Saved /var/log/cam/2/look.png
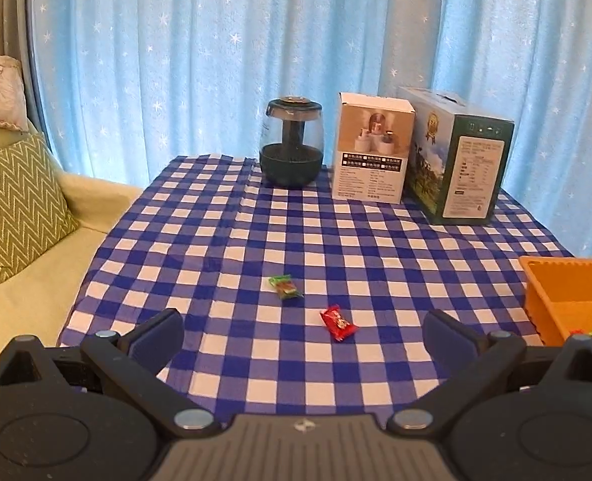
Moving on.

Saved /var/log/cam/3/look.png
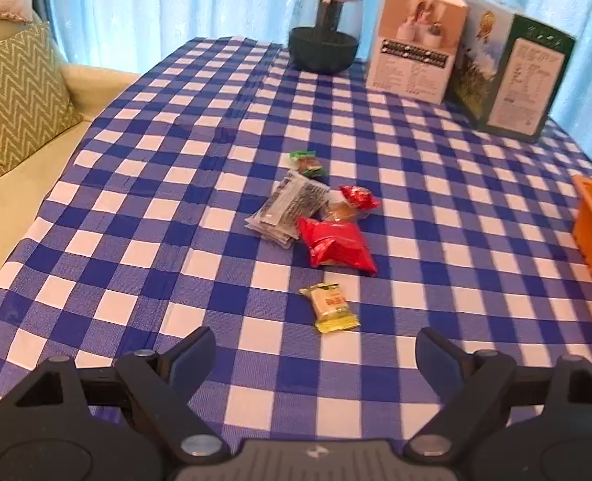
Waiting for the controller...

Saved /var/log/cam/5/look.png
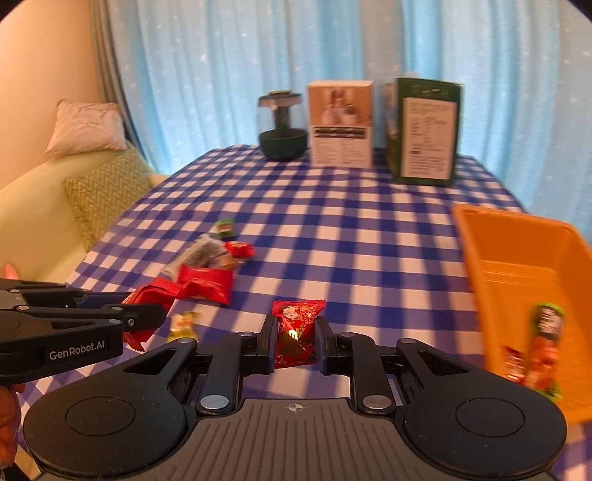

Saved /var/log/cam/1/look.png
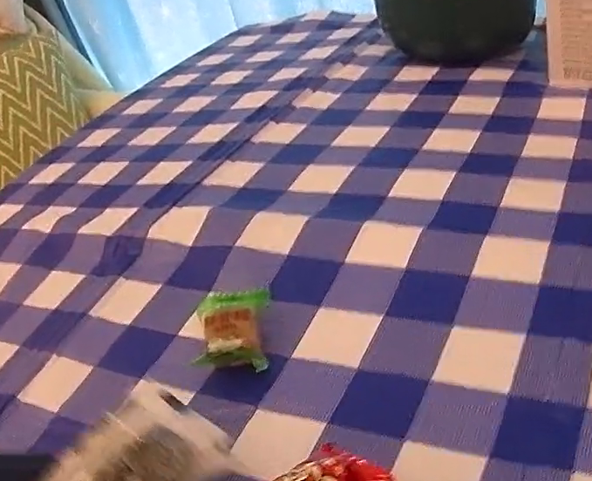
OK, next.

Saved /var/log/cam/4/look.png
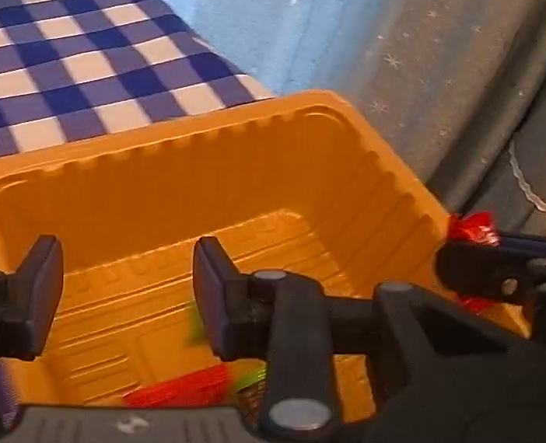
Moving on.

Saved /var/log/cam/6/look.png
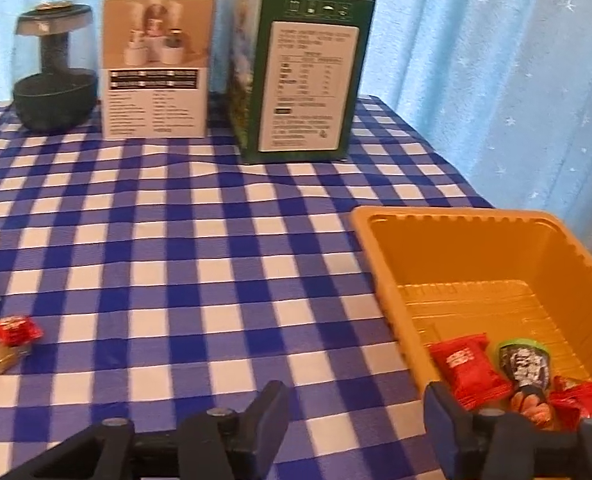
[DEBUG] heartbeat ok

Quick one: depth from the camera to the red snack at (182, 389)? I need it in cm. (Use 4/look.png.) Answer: 24.6 centimetres.
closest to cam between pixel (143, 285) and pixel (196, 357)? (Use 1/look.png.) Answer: Pixel (196, 357).
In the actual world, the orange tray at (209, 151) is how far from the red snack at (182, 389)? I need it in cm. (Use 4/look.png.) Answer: 11.7 centimetres.
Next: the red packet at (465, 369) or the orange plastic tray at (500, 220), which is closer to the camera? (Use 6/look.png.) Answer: The red packet.
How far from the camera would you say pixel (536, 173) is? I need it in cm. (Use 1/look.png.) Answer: 31.7 centimetres.
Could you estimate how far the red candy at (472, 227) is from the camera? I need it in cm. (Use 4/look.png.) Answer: 21.8 centimetres.
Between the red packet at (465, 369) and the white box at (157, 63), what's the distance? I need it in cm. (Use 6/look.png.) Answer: 47.3 centimetres.
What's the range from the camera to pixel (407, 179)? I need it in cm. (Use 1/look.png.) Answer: 33.7 centimetres.
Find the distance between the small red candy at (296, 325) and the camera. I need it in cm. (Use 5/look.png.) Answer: 13.0 centimetres.
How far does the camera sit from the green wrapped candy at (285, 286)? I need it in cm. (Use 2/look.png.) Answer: 46.7 centimetres.
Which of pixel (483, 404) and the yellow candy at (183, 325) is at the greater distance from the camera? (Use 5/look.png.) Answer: The yellow candy at (183, 325).
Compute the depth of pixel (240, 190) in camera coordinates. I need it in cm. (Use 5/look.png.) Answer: 51.8 centimetres.
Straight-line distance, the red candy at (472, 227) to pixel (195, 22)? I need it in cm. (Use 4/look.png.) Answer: 72.3 centimetres.
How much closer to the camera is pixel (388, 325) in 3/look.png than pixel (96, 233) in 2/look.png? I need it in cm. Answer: 85.2 centimetres.
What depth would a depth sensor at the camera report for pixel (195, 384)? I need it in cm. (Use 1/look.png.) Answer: 24.8 centimetres.
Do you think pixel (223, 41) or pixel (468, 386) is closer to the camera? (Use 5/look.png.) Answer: Pixel (468, 386).
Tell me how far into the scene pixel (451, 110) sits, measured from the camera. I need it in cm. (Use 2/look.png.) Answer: 55.9 centimetres.
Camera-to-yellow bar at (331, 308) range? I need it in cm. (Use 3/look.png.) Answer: 28.0 centimetres.
